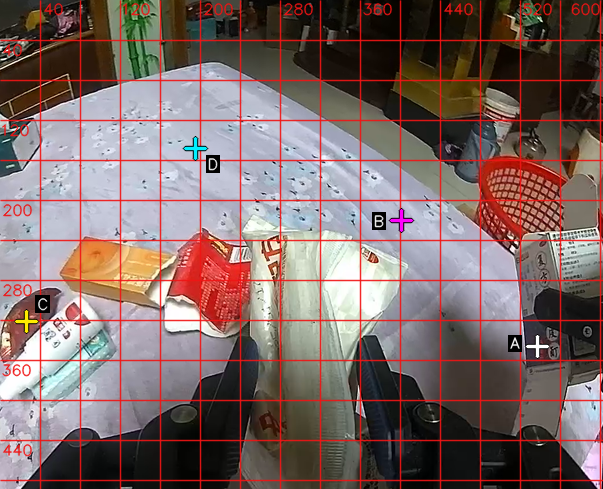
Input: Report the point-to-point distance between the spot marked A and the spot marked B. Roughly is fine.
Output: I get 21 centimeters.
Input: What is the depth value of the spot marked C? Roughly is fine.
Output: The spot marked C sits about 19 centimeters away.
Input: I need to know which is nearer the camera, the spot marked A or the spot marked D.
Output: I'd say the spot marked A.
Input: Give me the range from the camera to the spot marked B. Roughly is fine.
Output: Somewhere near 34 centimeters.
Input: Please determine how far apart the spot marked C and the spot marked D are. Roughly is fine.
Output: About 30 centimeters, straight-line.
